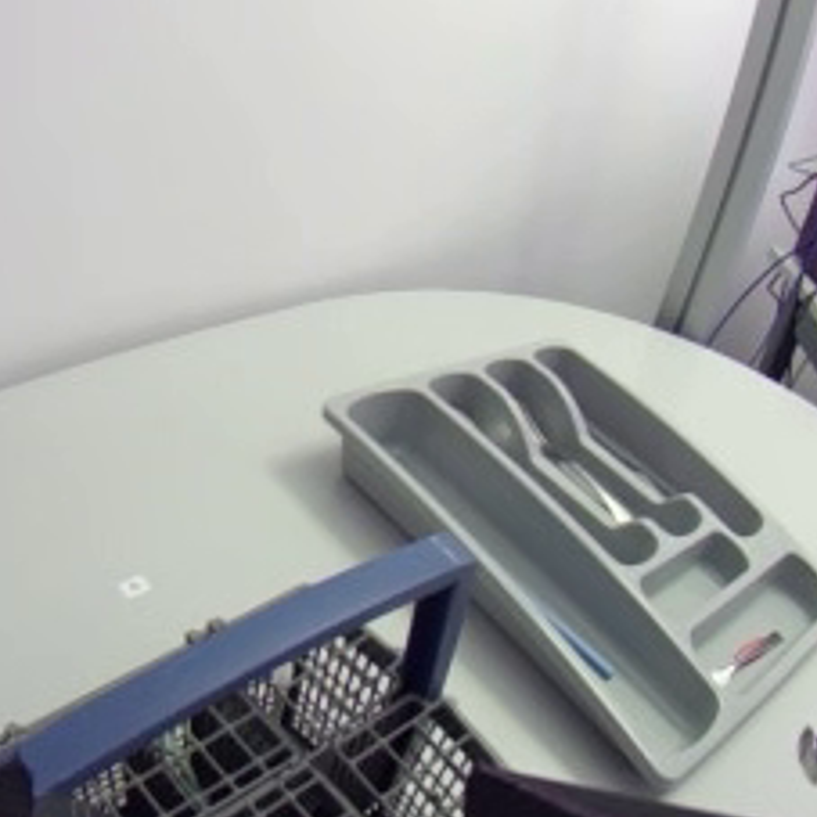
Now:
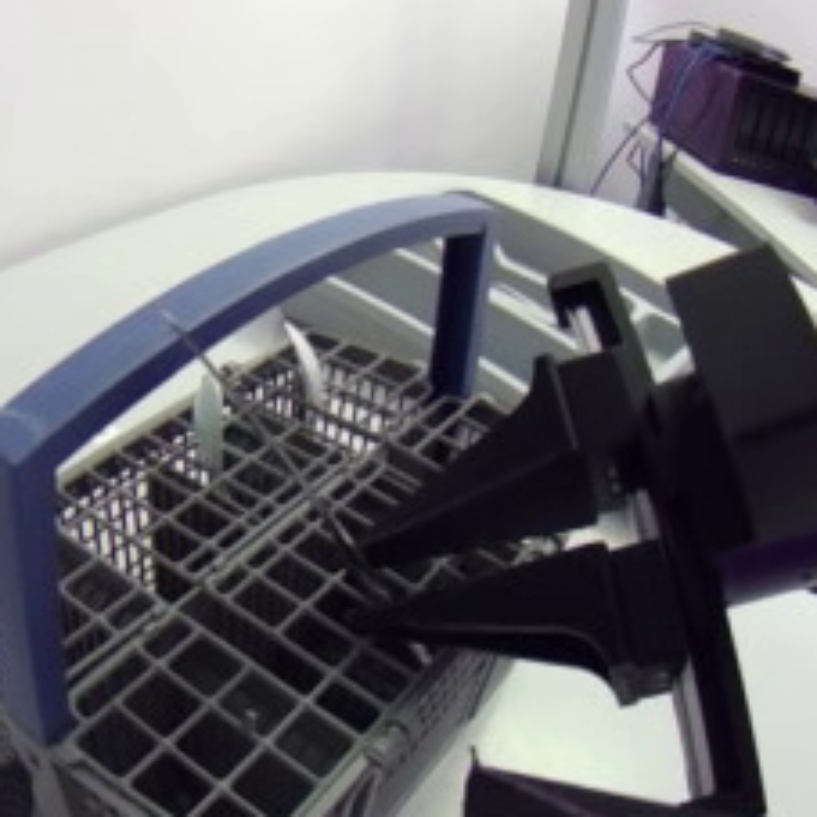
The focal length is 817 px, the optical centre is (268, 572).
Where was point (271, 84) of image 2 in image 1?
[396, 189]
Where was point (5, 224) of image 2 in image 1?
[98, 315]
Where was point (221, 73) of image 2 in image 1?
[343, 176]
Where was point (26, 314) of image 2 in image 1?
[99, 423]
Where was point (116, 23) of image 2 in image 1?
[234, 120]
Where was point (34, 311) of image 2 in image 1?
[107, 420]
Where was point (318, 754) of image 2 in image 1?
out of view
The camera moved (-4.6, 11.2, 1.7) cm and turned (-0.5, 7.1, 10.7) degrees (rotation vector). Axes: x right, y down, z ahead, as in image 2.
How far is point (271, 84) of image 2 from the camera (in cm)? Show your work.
Same point in image 1: (396, 189)
Lens distortion: too large to triangulate
Depth ≈ 78.8 cm
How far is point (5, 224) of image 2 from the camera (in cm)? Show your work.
Same point in image 1: (98, 315)
Lens distortion: too large to triangulate
Depth ≈ 65.4 cm
